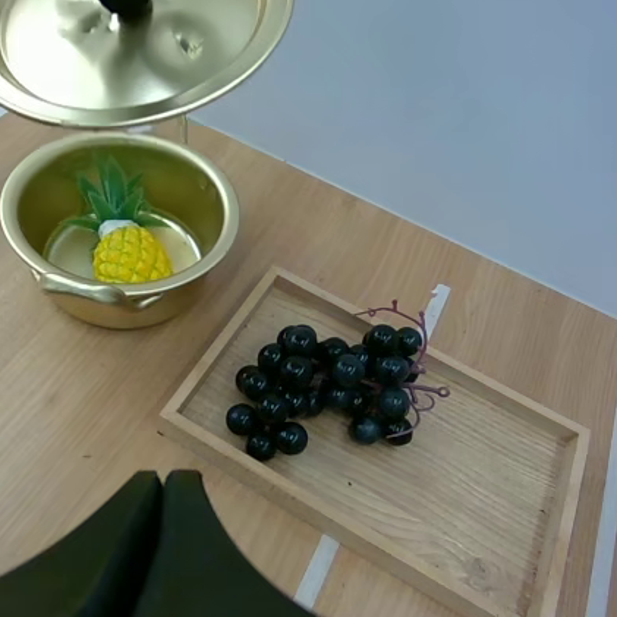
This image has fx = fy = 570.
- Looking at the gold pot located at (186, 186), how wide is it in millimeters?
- 158 mm.
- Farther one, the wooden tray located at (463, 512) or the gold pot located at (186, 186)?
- The gold pot.
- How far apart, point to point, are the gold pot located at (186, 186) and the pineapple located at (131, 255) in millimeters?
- 99 mm.
